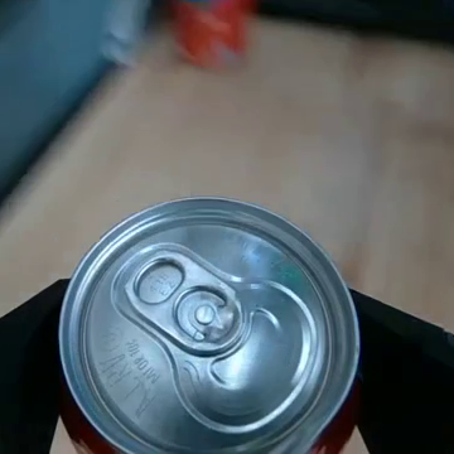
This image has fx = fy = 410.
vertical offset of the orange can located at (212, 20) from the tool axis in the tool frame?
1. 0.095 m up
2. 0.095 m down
1
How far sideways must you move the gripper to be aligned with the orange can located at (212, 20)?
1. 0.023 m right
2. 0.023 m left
1
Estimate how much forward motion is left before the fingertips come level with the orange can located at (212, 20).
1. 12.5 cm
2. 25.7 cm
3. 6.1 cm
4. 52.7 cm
2
